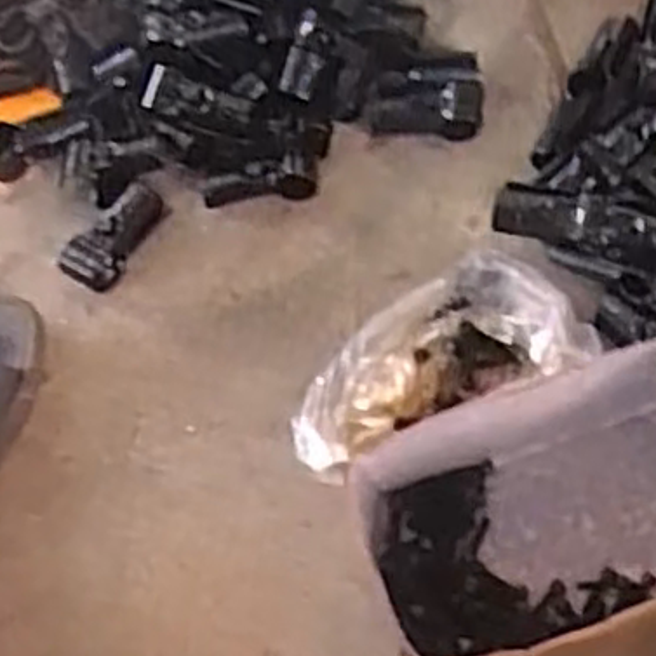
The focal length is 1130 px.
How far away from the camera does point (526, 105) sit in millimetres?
808

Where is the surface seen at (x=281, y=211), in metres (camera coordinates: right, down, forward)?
(-0.033, -0.084, 0.818)

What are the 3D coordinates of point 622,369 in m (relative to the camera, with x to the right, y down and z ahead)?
(0.166, 0.024, 0.623)

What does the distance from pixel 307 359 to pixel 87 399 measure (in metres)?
0.151

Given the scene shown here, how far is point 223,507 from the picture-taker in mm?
727

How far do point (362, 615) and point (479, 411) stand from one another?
0.480 ft

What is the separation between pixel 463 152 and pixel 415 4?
0.145 m

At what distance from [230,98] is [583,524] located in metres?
0.388

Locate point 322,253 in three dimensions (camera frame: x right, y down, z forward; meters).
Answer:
(-0.003, -0.053, 0.798)

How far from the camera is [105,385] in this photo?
78.3 cm

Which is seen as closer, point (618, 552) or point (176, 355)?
point (618, 552)

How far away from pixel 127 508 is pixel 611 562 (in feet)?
1.004

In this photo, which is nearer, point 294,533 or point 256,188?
point 294,533

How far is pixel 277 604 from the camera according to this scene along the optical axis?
2.277 ft

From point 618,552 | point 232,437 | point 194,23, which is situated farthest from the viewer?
point 194,23

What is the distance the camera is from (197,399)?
2.509 ft

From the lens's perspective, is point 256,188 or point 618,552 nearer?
point 618,552

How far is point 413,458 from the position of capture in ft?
2.141

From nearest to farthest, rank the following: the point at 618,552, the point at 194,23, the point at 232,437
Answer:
the point at 618,552, the point at 232,437, the point at 194,23

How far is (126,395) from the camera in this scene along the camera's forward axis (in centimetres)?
77.5

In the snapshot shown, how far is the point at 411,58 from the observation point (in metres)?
0.833

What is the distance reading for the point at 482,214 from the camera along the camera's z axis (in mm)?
775

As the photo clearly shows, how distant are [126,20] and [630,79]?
0.388 m
